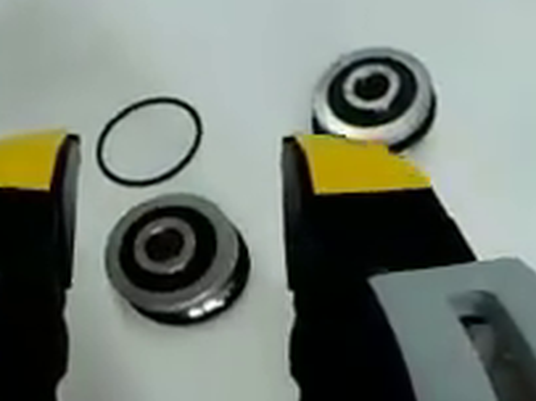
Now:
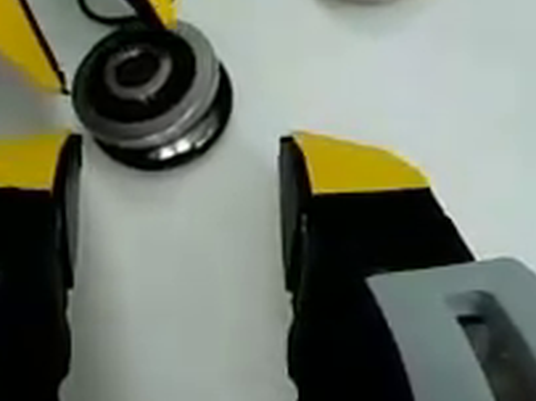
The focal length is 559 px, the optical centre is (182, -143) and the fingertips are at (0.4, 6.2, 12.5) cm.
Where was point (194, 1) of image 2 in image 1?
[205, 161]
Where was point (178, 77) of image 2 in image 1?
[202, 254]
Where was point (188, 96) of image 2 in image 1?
[212, 268]
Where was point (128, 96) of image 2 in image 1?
[157, 270]
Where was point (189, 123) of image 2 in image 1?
[213, 290]
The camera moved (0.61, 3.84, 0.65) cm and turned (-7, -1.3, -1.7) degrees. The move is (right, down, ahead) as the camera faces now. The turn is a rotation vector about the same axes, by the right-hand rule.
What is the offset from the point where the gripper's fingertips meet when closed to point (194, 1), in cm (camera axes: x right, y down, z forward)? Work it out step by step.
Match in image 1: (205, 161)
Lens distortion: too large to triangulate
Depth ~ 18.4 cm
Right of the camera ~ 0.4 cm
Down from the camera ~ 4.9 cm
Offset = (right, down, depth) - fingertips = (0.4, 4.9, 18.4) - (0.4, 6.2, 12.5) = (0.0, -1.3, 5.9) cm
Between the fingers? no
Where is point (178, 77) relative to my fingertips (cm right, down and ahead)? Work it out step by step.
Match in image 1: (202, 254)
Lens distortion: too large to triangulate
Depth ~ 13.8 cm
Right of the camera ~ -0.1 cm
Down from the camera ~ 5.8 cm
Offset = (right, down, depth) - fingertips = (-0.1, 5.8, 13.8) - (0.4, 6.2, 12.5) = (-0.5, -0.4, 1.3) cm
Between the fingers? maybe
